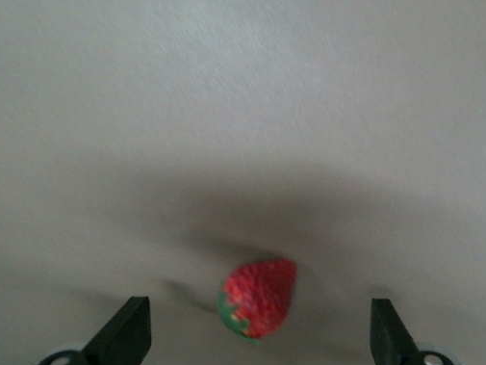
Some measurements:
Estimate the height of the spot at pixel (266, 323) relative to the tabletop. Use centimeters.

about 2.1 cm

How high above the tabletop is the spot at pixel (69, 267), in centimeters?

about 0.0 cm

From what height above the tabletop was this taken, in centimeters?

about 17.0 cm

